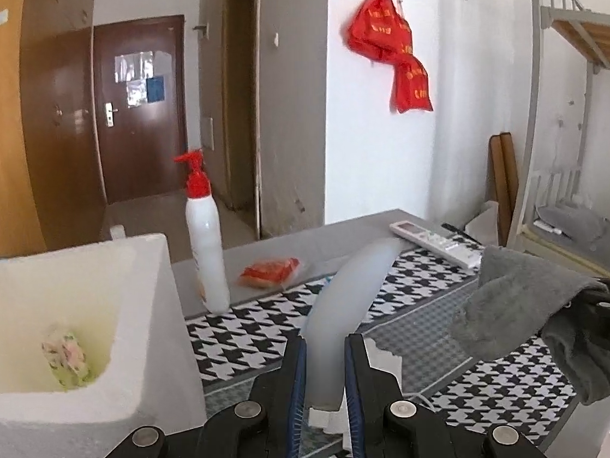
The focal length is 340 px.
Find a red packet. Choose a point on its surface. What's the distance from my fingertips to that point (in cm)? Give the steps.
Where the fingertips would meet: pixel (322, 345), depth ≈ 13.1 cm
Red packet: pixel (269, 271), depth ≈ 46.5 cm
Forward = object depth - fingertip depth = 46.5 - 13.1 = 33.4 cm
Right of the fingertips ≈ -7.5 cm
Down from the fingertips ≈ -1.6 cm
Straight-line distance = √(forward² + right² + down²) = √(33.4² + (-7.5)² + (-1.6)²) = 34.3 cm
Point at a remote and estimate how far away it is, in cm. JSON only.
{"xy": [436, 243], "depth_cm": 56.1}
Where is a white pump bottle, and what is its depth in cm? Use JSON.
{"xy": [207, 254], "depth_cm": 37.1}
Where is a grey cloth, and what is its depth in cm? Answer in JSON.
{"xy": [512, 309], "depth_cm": 16.1}
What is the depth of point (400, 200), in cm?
181.4
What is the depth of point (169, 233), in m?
2.50
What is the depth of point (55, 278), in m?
0.20
